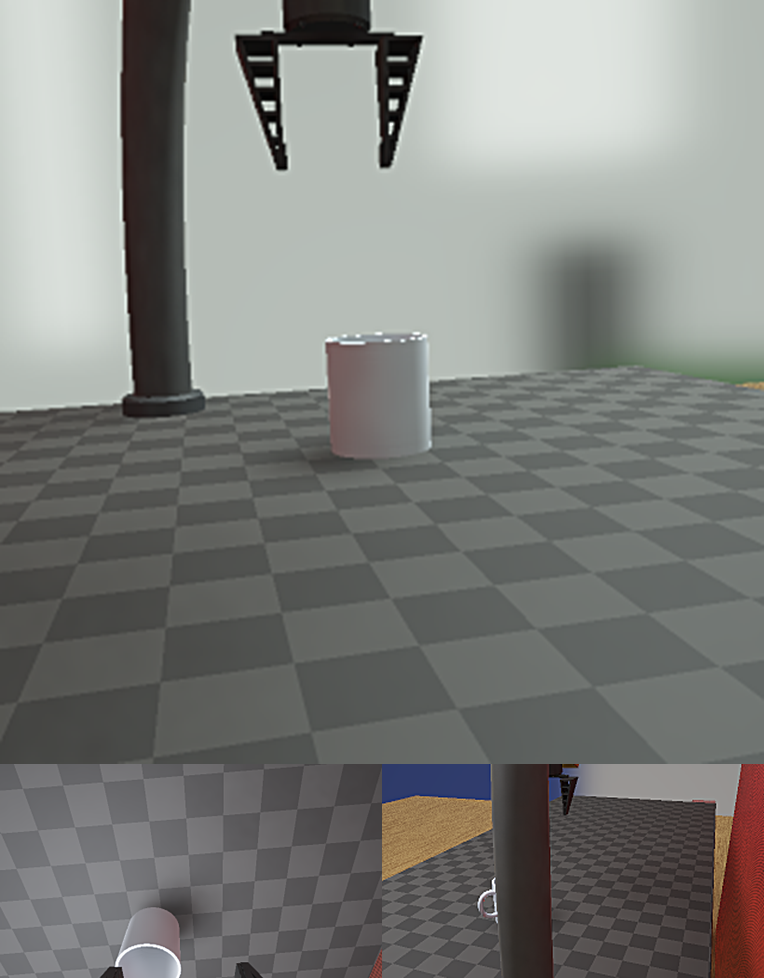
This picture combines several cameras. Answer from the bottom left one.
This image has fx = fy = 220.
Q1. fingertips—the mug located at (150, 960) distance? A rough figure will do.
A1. 0.24 m

